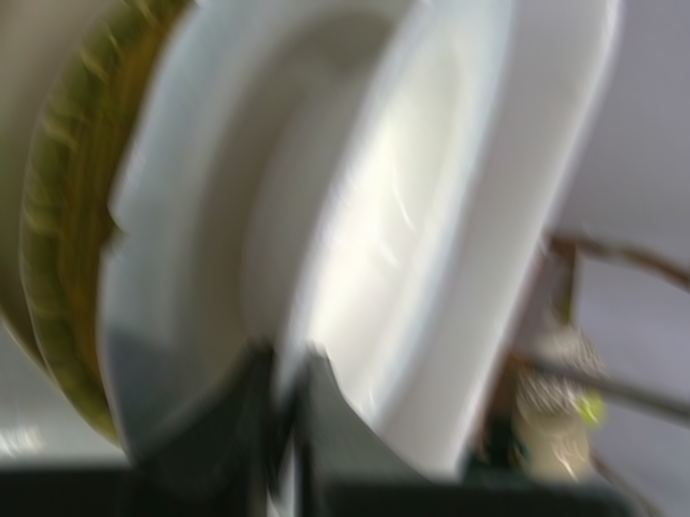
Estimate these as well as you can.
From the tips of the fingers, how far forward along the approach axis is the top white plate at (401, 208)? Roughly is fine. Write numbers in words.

Eighty-eight millimetres.

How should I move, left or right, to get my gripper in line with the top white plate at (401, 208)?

Right.

